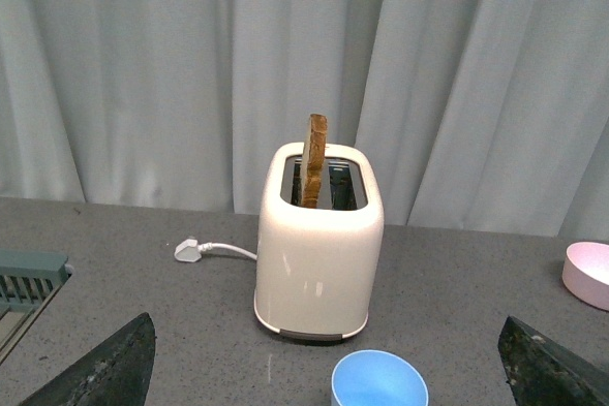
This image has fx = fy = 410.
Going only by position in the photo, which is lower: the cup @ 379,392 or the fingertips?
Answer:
the cup @ 379,392
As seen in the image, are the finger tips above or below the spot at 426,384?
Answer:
above
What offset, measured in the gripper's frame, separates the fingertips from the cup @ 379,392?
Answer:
0.075 metres right, 0.229 metres down, 0.182 metres forward
